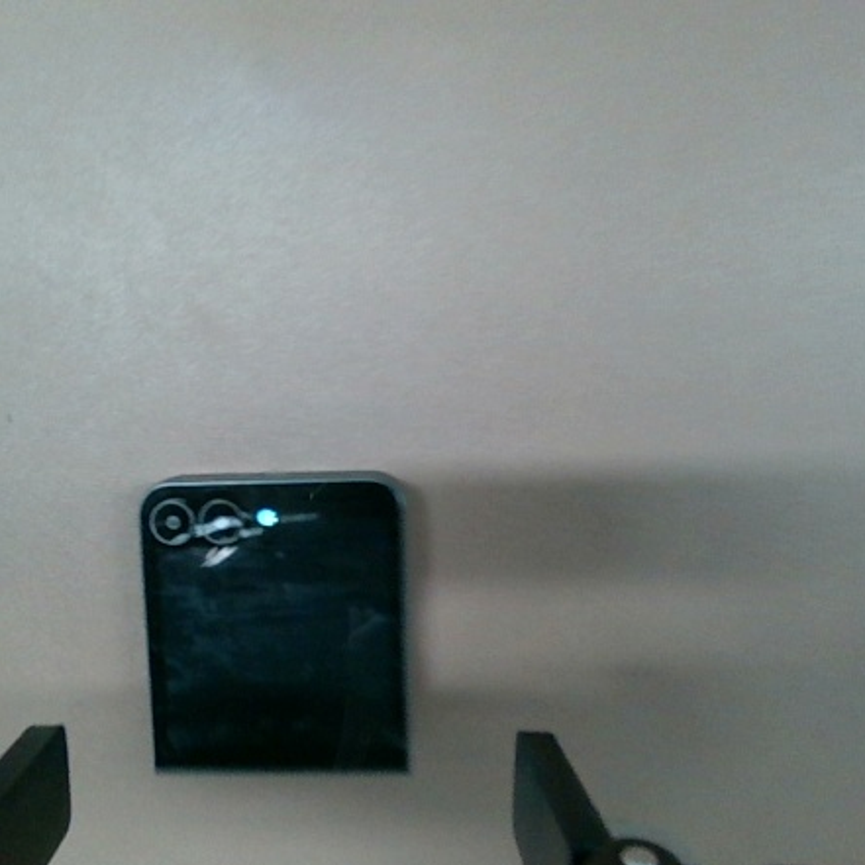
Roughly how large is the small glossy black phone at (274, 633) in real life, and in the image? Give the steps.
Real size: about 8.0 cm
Endpoints: (271, 475), (277, 769)
Apparent size = sqrt((277 - 271)^2 + (769 - 475)^2) = 294 px
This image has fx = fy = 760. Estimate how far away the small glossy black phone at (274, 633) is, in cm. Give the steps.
Distance = focal length * real size / apparent size = 760 * 8.0 / 294 = 20.7 cm
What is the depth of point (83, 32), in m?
0.201
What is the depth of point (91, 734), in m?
0.225
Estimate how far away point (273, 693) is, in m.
0.203
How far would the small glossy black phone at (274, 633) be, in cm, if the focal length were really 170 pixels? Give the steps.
Distance = focal length * real size / apparent size = 170 * 8.0 / 294 = 4.6 cm
